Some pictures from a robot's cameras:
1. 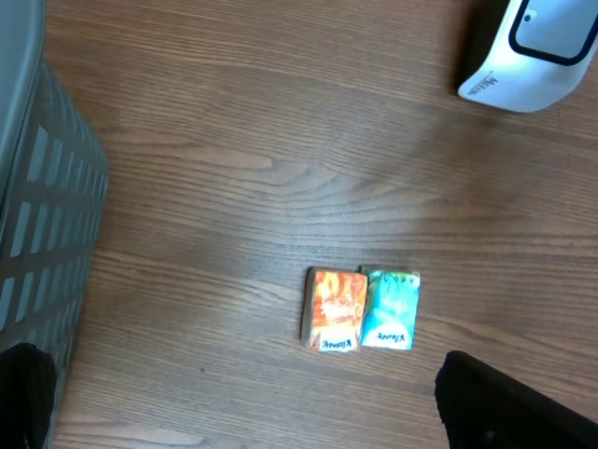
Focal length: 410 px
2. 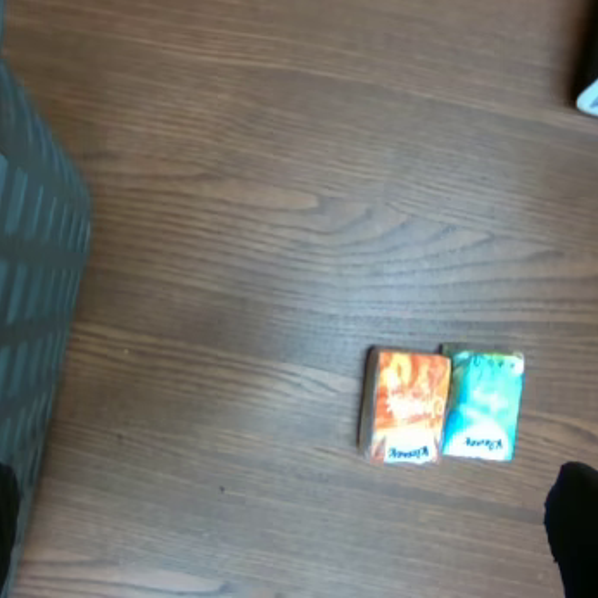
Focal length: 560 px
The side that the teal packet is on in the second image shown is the right.
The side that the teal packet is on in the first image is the right.
